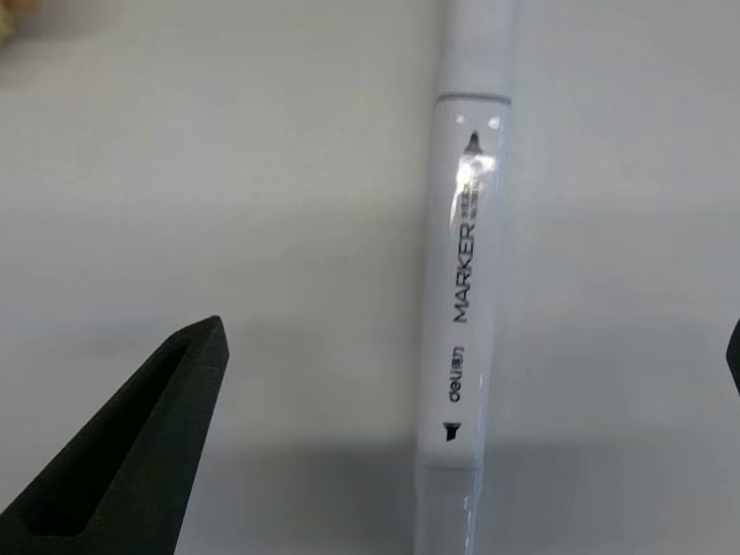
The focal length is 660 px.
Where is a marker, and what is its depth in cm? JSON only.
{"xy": [474, 105], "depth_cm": 13.4}
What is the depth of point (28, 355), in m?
0.15
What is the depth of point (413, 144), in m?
0.14
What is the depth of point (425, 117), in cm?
14.5
